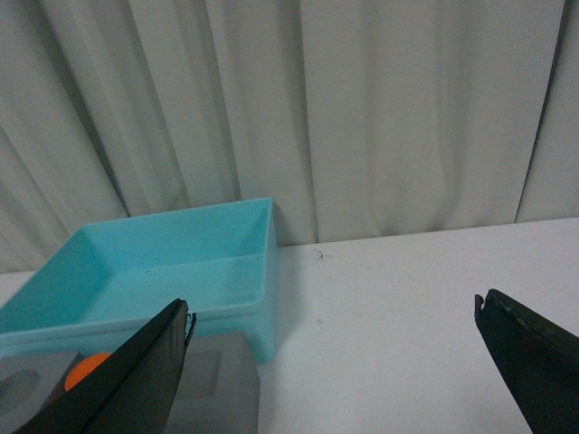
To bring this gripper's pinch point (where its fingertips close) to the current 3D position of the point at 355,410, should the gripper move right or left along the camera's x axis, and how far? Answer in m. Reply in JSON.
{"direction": "right", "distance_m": 0.058}

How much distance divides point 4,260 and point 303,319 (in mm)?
592

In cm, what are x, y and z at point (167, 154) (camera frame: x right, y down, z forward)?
(-18.5, -10.2, 54.3)

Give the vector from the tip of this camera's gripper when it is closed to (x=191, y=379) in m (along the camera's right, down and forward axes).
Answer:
(-0.097, 0.120, 0.223)

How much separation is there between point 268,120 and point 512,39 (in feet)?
1.029

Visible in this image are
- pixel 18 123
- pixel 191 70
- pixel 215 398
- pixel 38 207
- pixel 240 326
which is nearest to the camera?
pixel 215 398

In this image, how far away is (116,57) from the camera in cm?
45.5

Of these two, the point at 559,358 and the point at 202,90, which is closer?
the point at 559,358

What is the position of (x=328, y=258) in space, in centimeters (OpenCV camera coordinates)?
(6.2, 5.9, 57.8)

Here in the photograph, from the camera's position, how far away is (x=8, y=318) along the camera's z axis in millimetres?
422

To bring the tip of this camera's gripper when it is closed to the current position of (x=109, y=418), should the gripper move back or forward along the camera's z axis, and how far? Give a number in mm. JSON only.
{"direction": "back", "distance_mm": 36}

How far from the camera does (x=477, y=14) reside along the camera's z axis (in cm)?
41.9

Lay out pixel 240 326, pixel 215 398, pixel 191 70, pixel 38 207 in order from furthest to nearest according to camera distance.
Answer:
pixel 38 207 → pixel 191 70 → pixel 240 326 → pixel 215 398

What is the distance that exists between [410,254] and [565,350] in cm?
50.5

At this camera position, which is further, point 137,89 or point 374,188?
point 374,188

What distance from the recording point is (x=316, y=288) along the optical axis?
522 millimetres

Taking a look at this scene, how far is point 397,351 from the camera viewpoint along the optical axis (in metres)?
0.412

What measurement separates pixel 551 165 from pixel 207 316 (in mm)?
519

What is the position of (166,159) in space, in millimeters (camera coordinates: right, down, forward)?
(-189, -94, 547)

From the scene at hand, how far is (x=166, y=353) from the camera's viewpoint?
84mm

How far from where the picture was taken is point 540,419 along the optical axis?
0.079 meters

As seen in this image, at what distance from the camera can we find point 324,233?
609mm

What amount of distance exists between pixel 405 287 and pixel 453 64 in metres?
0.302

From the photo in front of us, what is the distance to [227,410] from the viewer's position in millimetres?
290

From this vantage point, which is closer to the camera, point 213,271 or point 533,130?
point 533,130

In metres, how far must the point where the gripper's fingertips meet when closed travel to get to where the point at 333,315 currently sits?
0.392

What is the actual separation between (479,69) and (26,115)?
61.1cm
